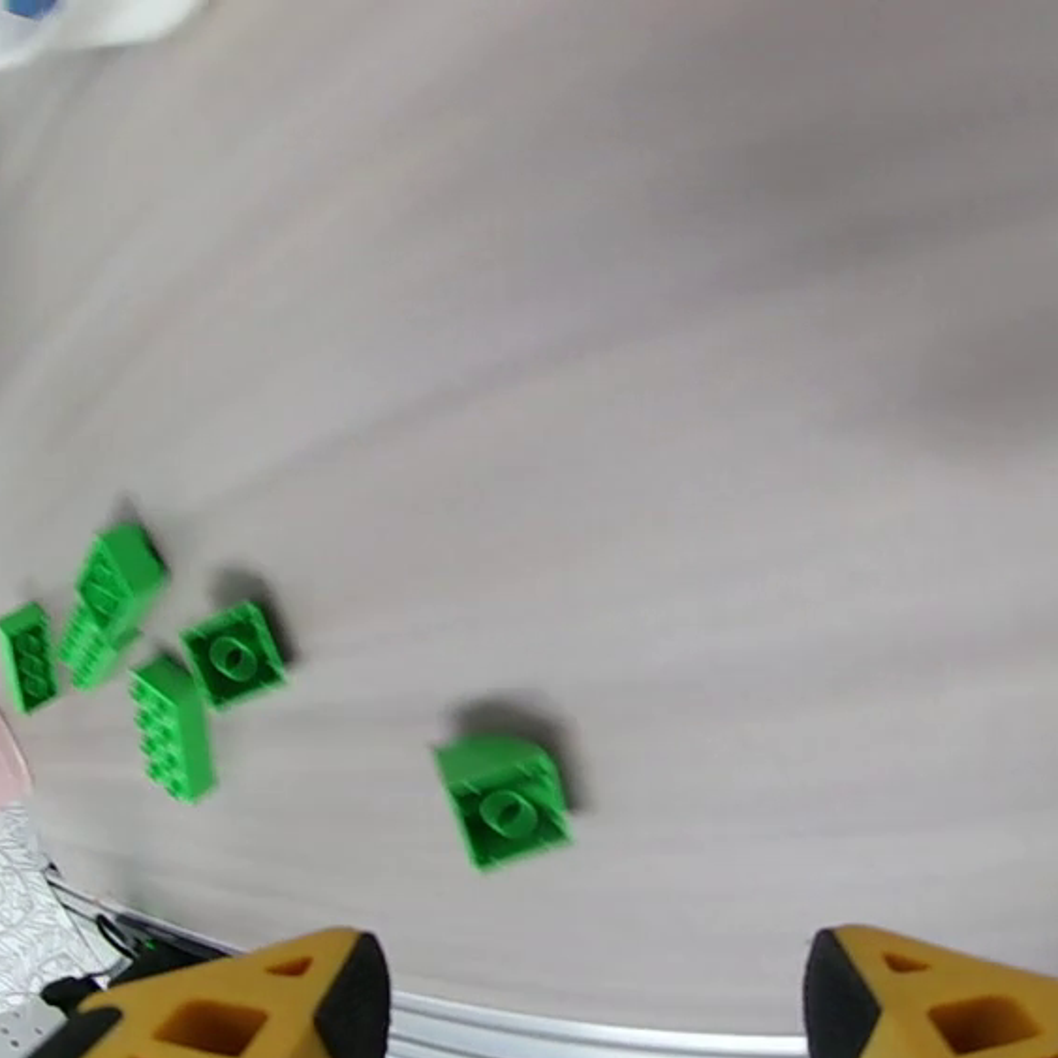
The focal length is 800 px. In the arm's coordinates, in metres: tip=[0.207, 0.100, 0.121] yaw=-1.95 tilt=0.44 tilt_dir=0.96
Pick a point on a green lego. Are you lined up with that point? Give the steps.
Green lego: at (508, 797)
Spot straight below the gripper: (817, 626)
Offset right in the image ≈ -0.081 m
Offset up in the image ≈ -0.064 m
Image right, in the arm's axes = (cos(yaw), sin(yaw)) = (cos(-1.95), sin(-1.95)) = (-0.370, -0.929)
Image up, in the arm's axes = (-sin(yaw), cos(yaw)) = (0.929, -0.370)
Move = offset right * image right + offset up * image up = -0.081 * (-0.370, -0.929) + (-0.064) * (0.929, -0.370) = (-0.029, 0.099) m
New position = tip + move = (0.207, 0.100) + (-0.029, 0.099) = (0.178, 0.199) m
Length of the move = sqrt((-0.029)^2 + 0.099^2) = 0.103 m
Lined up (within 0.02 m)? 0.103 >= 0.02, so no
